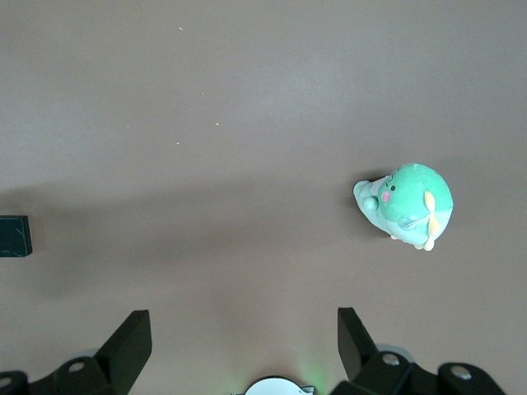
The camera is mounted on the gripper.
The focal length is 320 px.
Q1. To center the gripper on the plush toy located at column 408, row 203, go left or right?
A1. The plush toy located at column 408, row 203? right.

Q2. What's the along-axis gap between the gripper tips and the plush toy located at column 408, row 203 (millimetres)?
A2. Estimated 293 millimetres.

